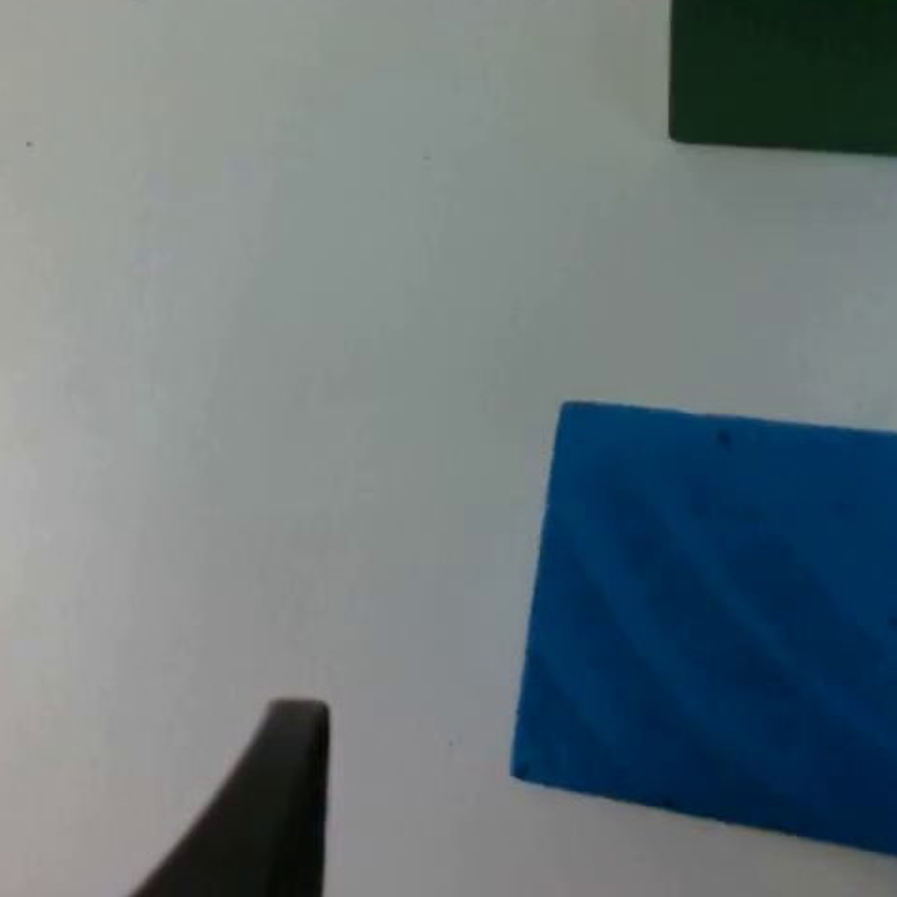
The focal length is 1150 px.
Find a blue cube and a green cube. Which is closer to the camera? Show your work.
Blue cube: pixel (743, 624), depth ≈ 14.5 cm
Green cube: pixel (818, 76), depth ≈ 19.1 cm
Compare the depths: 14.5 < 19.1
Closer: blue cube
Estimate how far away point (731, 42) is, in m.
0.188
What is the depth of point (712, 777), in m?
0.142
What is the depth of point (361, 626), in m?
0.214
